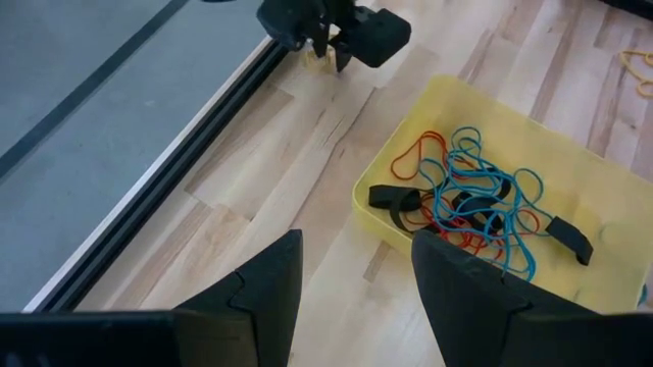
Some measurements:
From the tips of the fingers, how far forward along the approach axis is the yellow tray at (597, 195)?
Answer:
Looks like 25.3 cm.
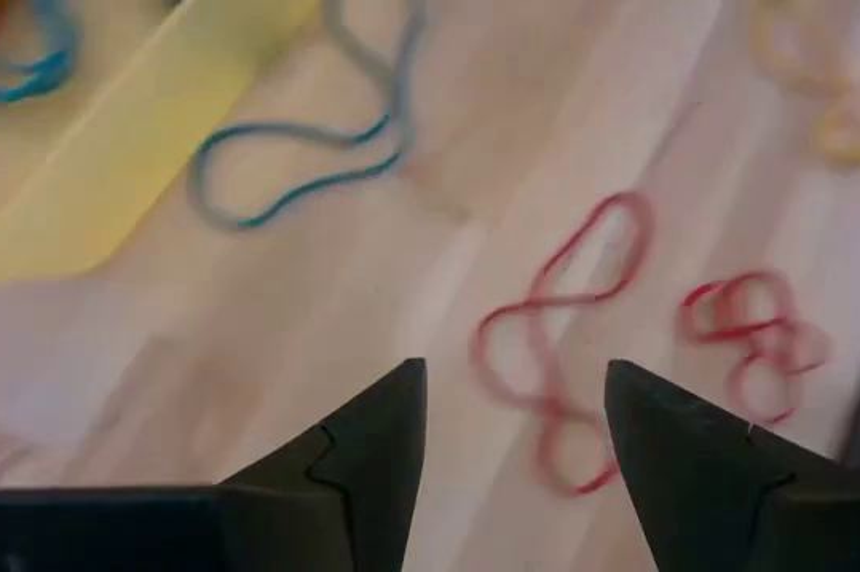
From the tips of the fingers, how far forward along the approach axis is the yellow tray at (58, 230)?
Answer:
Looks like 3.7 cm.
